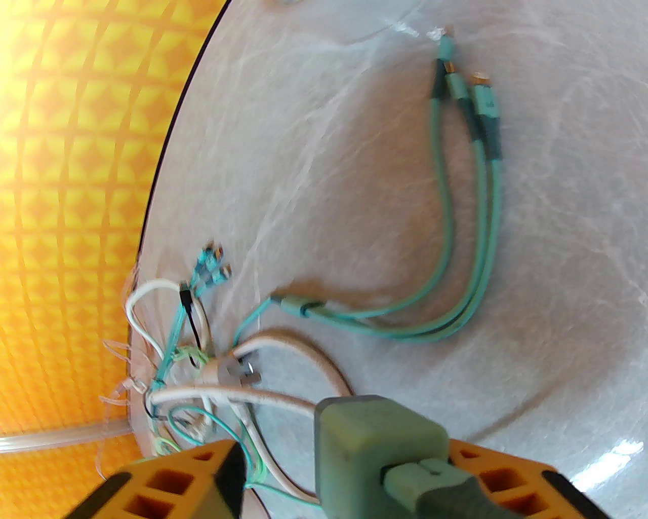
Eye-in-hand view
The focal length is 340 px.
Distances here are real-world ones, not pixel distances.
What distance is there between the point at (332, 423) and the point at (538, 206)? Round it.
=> They're about 10 centimetres apart.
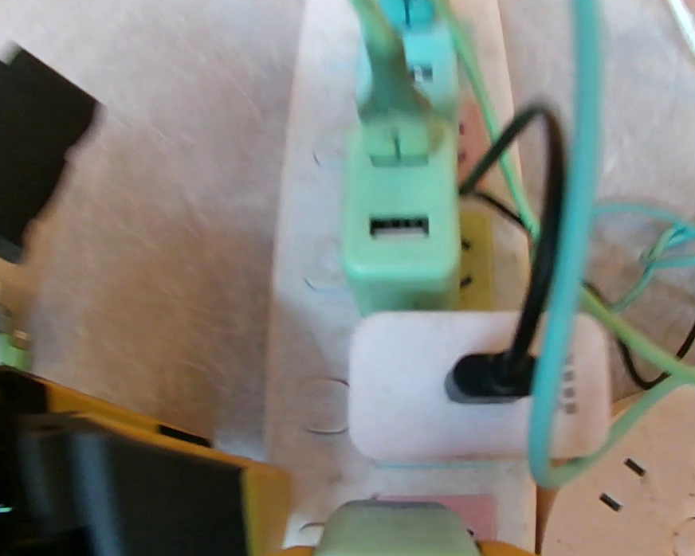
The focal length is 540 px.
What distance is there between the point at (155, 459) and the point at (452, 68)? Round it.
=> They're about 11 centimetres apart.
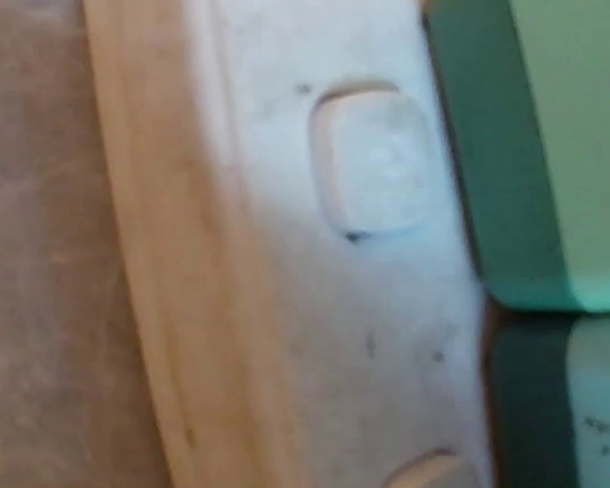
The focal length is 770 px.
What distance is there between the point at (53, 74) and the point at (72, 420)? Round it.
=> They're about 4 centimetres apart.
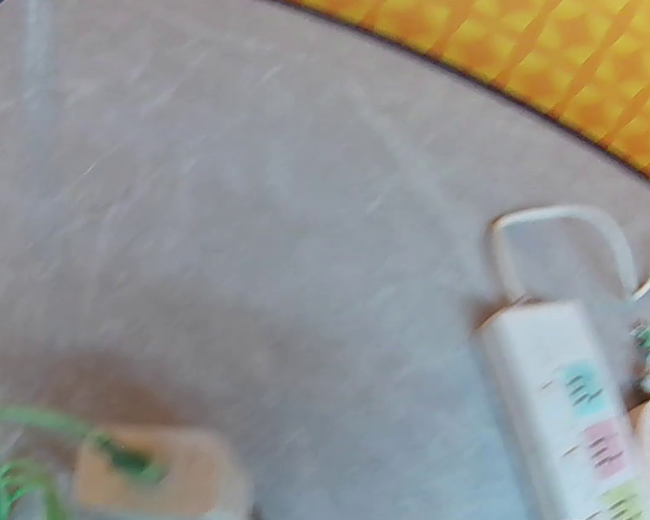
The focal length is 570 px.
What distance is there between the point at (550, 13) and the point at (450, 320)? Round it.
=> They're about 35 centimetres apart.
